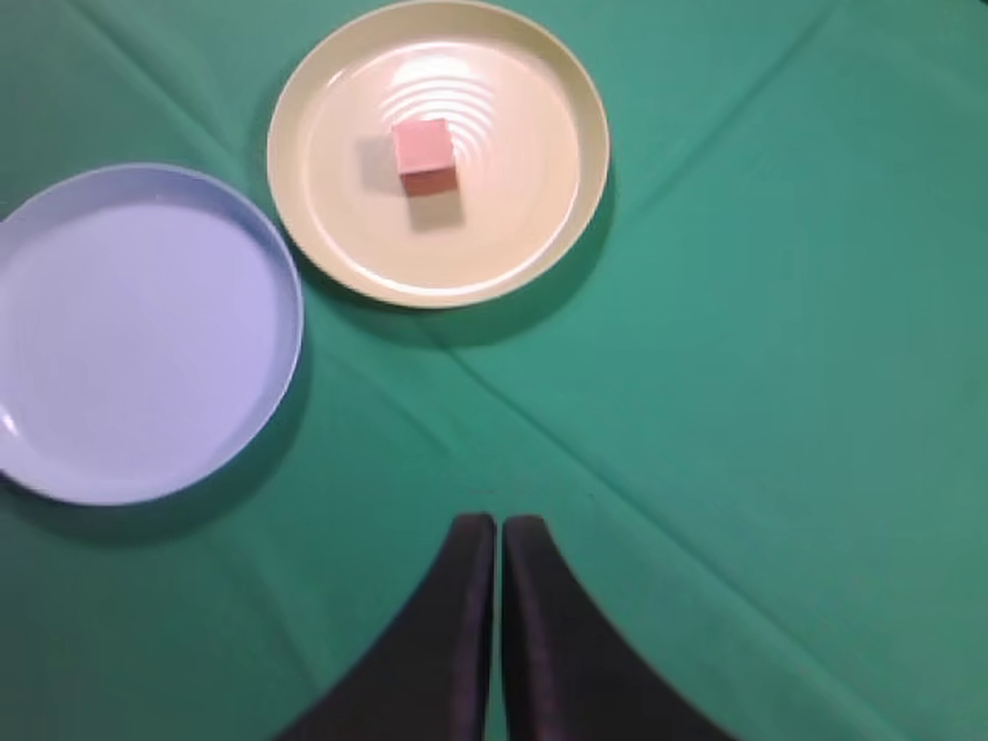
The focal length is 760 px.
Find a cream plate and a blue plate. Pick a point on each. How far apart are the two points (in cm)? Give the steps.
Cream plate: pixel (548, 203), depth ≈ 42.0 cm
Blue plate: pixel (141, 331), depth ≈ 41.0 cm
Offset in the image plane ≈ 23.1 cm
Depth offset = 42.0 − 41.0 = 1.0 cm
Straight-line distance = √(offset in the image plane² + depth offset²) = √(23.1² + 1.0²) = 23.1 cm
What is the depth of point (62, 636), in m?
0.381
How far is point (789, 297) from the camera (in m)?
0.407
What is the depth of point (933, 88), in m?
0.432
